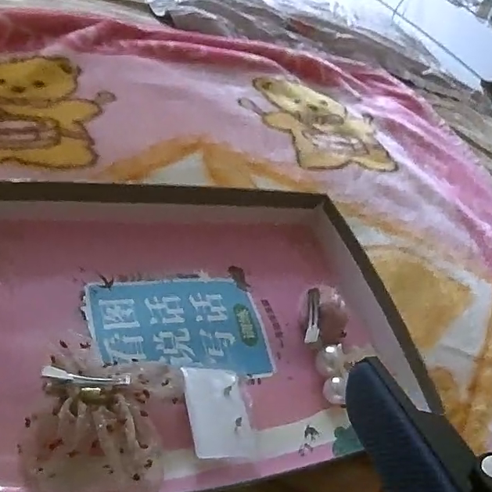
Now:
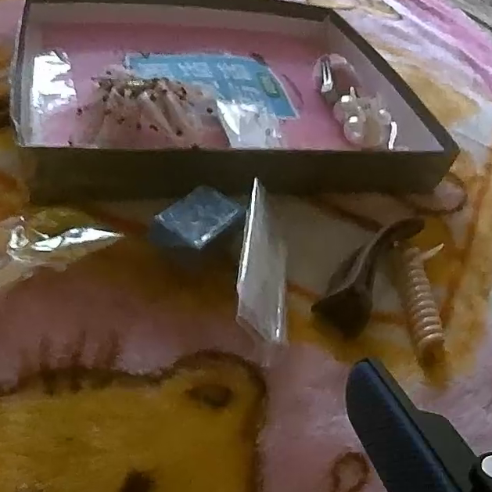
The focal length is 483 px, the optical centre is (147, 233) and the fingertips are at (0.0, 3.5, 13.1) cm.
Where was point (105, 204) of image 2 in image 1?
out of view
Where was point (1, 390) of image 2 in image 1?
out of view
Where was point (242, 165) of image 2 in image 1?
out of view
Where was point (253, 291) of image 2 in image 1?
out of view
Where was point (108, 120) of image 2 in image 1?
[58, 452]
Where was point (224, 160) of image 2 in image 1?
out of view
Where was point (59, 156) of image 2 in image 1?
out of view
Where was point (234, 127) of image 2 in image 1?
[201, 426]
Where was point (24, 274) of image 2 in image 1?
out of view
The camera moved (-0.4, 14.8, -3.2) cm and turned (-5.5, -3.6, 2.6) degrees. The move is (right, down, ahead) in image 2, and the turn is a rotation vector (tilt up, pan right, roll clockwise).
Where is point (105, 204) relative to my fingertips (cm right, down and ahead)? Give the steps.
Match in image 1: out of view, so can't triangulate
Depth ≈ 26.5 cm
Right of the camera = (x - centre x) * depth / focal length = (105 - 147) * 26.5 / 483 = -2.3 cm
Down from the camera = (y - centre y) * depth / focal length = (204 - 233) * 26.5 / 483 = -1.6 cm
From the fingertips = (right, down, depth) - fingertips = (-2.3, -1.6, 26.5) - (0.0, 3.5, 13.1) = (-2.3, -5.1, 13.4) cm
Between the fingers? no
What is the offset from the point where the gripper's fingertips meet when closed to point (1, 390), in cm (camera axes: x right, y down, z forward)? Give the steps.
Match in image 1: out of view, so can't triangulate
Depth ≈ 18.6 cm
Right of the camera ≈ -6.0 cm
Down from the camera ≈ 6.5 cm
From the fingertips = (right, down, depth) - fingertips = (-6.0, 6.5, 18.6) - (0.0, 3.5, 13.1) = (-6.0, 3.0, 5.5) cm
Between the fingers? no
